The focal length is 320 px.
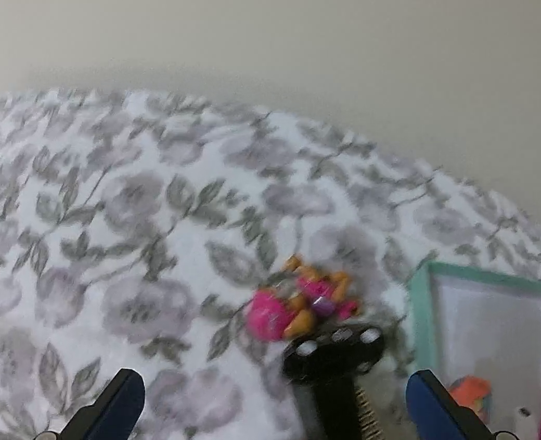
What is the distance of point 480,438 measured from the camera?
55 mm

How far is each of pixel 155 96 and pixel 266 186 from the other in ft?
0.78

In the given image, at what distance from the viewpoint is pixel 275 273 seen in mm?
247

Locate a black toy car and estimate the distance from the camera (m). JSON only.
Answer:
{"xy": [335, 345], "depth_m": 0.184}

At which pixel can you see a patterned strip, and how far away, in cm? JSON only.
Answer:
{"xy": [379, 438], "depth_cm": 15.8}

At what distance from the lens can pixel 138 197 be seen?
287 millimetres

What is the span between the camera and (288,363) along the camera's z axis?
7.17 inches

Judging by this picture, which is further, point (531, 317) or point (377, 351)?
point (531, 317)

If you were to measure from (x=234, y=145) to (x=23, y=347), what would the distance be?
28.3cm

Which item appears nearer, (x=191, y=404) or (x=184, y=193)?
(x=191, y=404)

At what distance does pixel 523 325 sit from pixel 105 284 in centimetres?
38.8

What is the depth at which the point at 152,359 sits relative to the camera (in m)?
0.20

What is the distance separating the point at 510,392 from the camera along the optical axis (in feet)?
0.62

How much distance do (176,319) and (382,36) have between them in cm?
35.7

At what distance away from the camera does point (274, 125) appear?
0.37 metres

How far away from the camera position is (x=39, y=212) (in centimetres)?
27.0

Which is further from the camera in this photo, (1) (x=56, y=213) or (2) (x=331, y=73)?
(2) (x=331, y=73)

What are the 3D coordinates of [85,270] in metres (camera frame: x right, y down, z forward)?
(-0.155, 0.036, 0.233)

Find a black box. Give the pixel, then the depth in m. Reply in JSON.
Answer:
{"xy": [335, 422], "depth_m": 0.145}

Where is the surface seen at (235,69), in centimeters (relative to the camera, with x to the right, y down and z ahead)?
(-4.5, -20.1, 38.9)
